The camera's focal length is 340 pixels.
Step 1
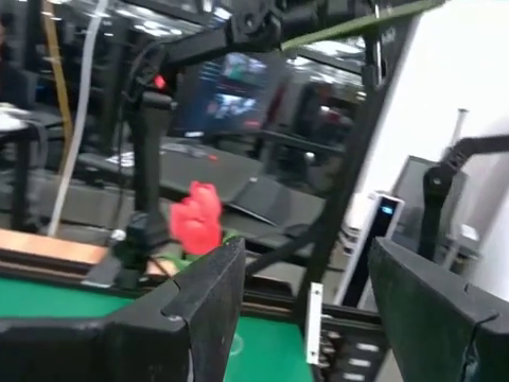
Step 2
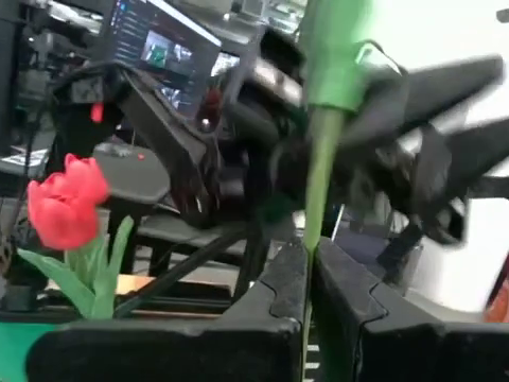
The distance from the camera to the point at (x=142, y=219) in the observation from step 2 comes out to 0.91m.
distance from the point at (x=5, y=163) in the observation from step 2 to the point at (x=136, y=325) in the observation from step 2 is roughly 1.02m
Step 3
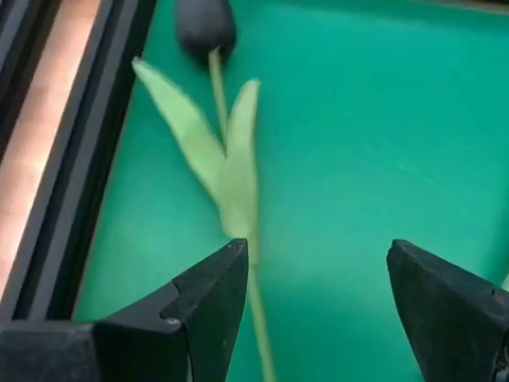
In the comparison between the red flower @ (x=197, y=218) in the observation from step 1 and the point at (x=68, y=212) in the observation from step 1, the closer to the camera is the red flower @ (x=197, y=218) in the observation from step 1.
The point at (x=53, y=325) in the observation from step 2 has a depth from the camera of 0.57m.
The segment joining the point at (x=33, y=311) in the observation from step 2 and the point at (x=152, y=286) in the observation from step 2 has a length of 0.19m.
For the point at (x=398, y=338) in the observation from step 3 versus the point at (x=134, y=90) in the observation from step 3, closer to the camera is the point at (x=398, y=338) in the observation from step 3.
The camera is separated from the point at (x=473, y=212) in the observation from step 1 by 2.78m.
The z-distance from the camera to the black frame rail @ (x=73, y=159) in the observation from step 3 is 0.17m.
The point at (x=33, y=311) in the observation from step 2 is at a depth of 0.57m.
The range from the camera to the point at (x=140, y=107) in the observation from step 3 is 0.20m.
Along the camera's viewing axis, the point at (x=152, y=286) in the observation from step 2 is 0.60m out.
